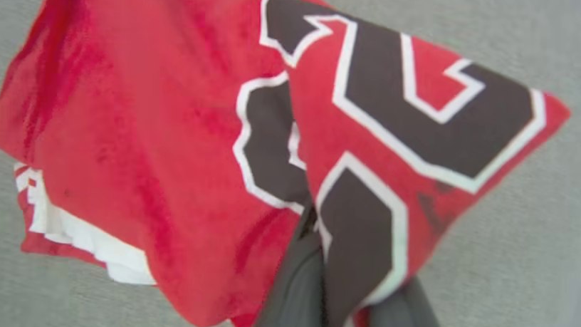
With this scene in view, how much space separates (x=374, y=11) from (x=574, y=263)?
0.688ft

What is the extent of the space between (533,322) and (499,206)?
7.8cm

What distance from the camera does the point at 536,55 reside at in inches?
8.24

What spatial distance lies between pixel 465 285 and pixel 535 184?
80 mm

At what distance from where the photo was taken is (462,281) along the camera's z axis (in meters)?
0.200

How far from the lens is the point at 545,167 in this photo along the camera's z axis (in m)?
0.205

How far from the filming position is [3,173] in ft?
0.658

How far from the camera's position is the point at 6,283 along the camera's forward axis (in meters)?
0.203

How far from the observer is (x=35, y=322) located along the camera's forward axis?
20.3cm

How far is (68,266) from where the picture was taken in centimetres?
20.1

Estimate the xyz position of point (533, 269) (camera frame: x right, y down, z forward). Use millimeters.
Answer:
(154, 68, 200)

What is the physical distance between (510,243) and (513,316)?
4.7cm

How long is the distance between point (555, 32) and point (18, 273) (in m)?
0.358

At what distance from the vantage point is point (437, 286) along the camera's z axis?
0.201 metres

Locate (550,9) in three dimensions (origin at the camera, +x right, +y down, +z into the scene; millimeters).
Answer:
(176, -106, 213)

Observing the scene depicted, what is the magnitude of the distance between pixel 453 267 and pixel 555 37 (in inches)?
6.71

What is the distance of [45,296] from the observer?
0.202 m

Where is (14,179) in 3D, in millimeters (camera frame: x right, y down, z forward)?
(-145, 9, 200)
